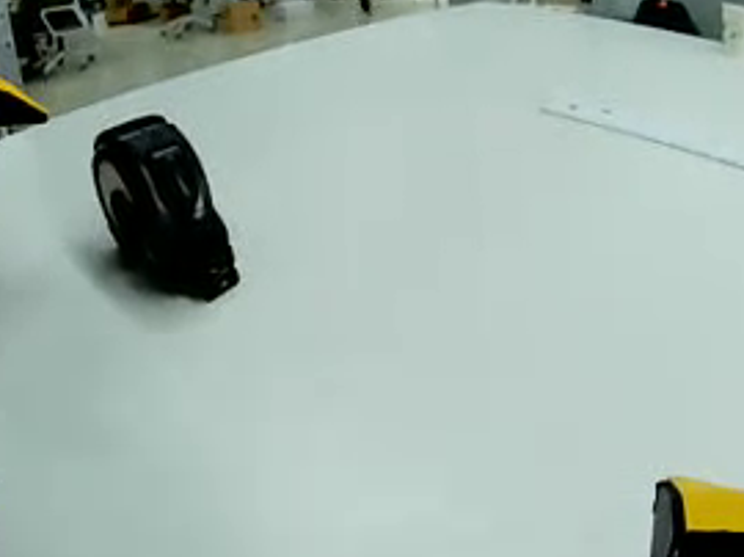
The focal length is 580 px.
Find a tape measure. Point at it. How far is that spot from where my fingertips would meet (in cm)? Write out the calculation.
Where the fingertips would meet: pixel (338, 462), depth ~ 12.5 cm
Tape measure: pixel (163, 202), depth ~ 29.5 cm
Forward = object depth - fingertip depth = 29.5 - 12.5 = 17.0 cm
Right of the fingertips ~ -8.6 cm
Down from the fingertips ~ -5.8 cm
Total distance = sqrt(forward**2 + right**2 + down**2) = sqrt(17.0**2 + (-8.6)**2 + (-5.8)**2) = 19.9 cm
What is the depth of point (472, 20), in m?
0.954
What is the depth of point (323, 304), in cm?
29.2
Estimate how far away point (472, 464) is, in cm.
19.7
